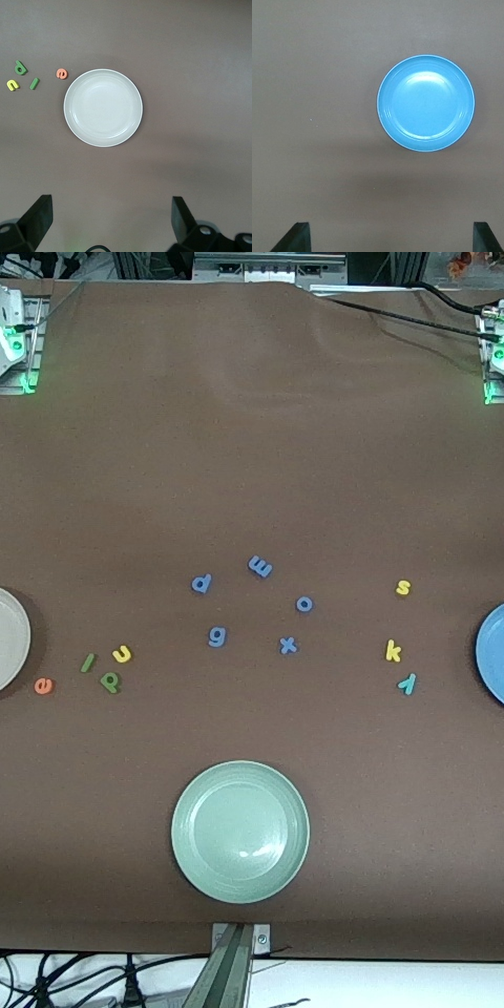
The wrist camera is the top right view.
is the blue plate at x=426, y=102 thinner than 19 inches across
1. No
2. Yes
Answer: 2
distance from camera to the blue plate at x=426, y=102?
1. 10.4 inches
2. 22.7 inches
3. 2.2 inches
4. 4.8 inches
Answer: 2
